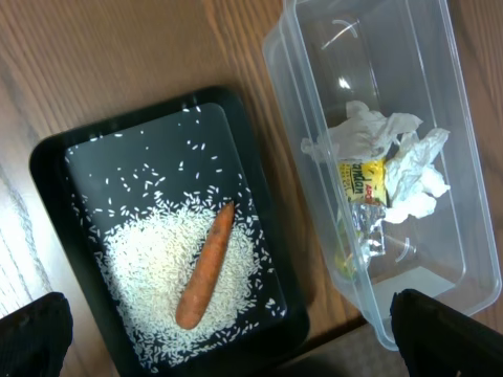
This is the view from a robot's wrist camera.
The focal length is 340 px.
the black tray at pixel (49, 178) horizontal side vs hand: left
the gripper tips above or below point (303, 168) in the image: below
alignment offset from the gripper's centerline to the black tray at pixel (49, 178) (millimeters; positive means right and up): -162, -54
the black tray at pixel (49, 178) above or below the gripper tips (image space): above
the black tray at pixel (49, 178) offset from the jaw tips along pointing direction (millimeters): 208
